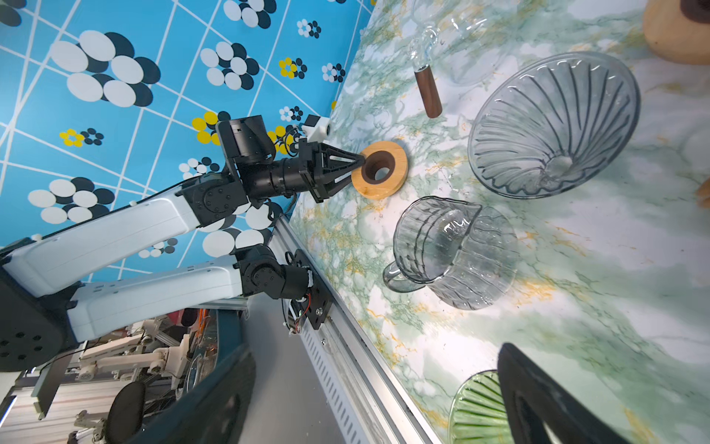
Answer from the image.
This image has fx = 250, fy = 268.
[INFO] the spot at (653, 210) depth estimate: 0.191 m
[INFO] the spot at (412, 214)–the spot at (257, 218) distance: 0.630 m
[INFO] range the spot at (466, 158) to the spot at (531, 72): 0.127 m
